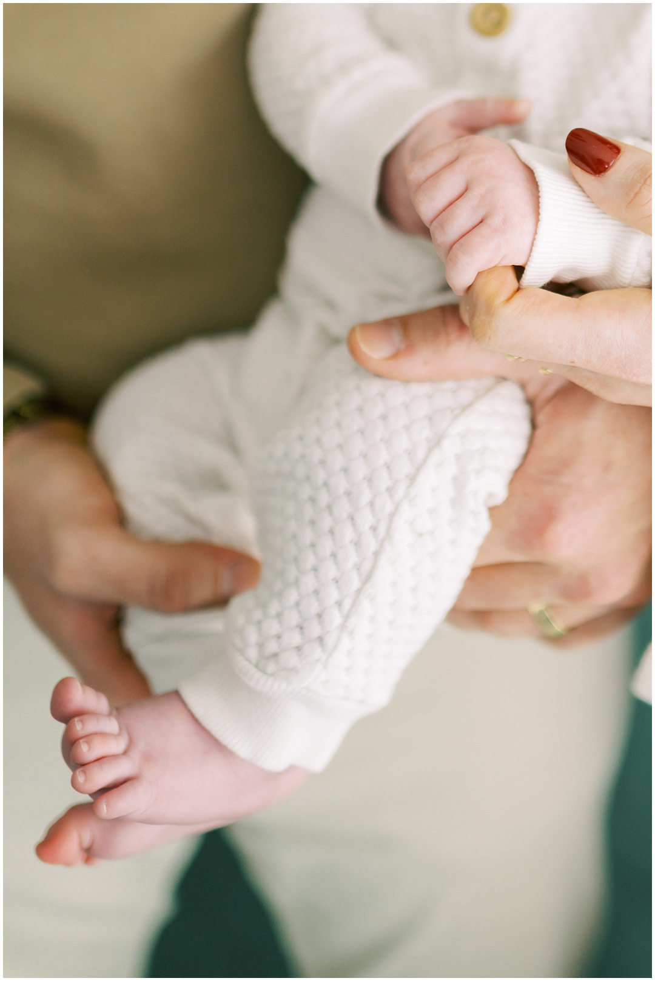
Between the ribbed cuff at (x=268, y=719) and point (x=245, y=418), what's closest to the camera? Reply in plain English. Looking at the ribbed cuff at (x=268, y=719) and point (x=245, y=418), the camera sits closer to the ribbed cuff at (x=268, y=719).
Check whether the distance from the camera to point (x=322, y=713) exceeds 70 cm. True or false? False
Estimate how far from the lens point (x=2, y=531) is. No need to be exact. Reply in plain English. From where the picture was taken, point (x=2, y=531) is about 36 cm away.
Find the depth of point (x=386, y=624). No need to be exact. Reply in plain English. The z-distance from the camera to point (x=386, y=624) is 28 cm.
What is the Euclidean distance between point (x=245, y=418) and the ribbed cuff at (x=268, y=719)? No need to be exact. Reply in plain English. The direct distance between point (x=245, y=418) and the ribbed cuff at (x=268, y=719) works out to 12 cm.
